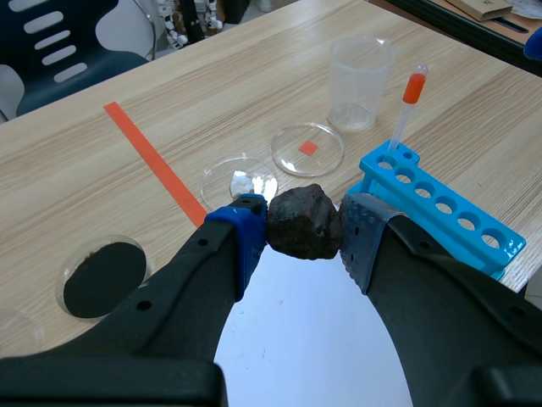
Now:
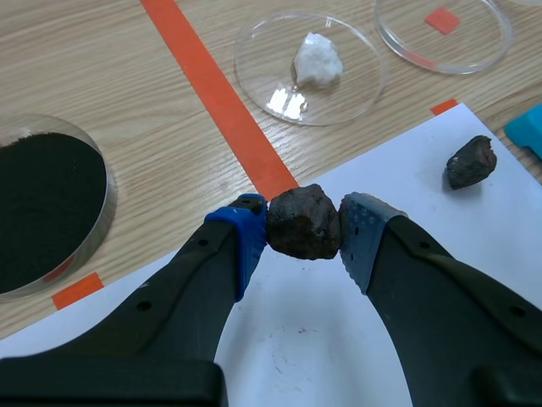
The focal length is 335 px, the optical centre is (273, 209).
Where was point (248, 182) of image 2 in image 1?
hidden
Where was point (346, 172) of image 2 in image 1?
hidden
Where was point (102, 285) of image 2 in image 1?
hidden
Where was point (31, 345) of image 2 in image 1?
hidden
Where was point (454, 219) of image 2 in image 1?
hidden
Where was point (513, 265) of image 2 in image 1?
[343, 267]
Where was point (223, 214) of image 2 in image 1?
on the gripper
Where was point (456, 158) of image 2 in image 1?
hidden
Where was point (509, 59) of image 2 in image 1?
[344, 162]
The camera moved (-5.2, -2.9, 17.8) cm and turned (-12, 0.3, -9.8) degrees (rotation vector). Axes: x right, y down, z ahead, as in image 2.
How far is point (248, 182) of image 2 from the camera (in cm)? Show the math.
In image 1: hidden, so can't triangulate
Estimated depth ≈ 16.7 cm
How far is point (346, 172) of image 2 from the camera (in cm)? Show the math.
In image 1: hidden, so can't triangulate
Estimated depth ≈ 17.2 cm
